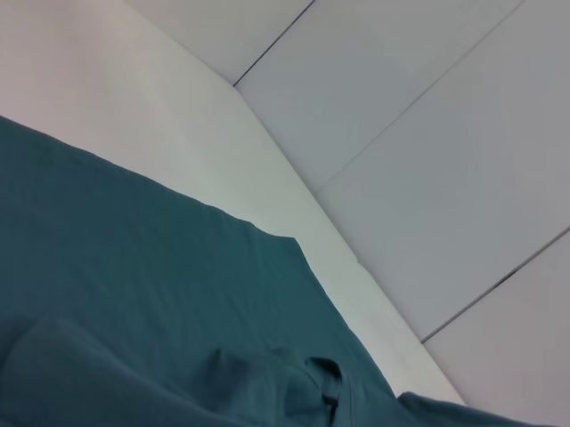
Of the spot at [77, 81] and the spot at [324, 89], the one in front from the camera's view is the spot at [77, 81].
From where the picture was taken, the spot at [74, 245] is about 36.8 cm away.
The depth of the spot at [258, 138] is 117.1 cm.
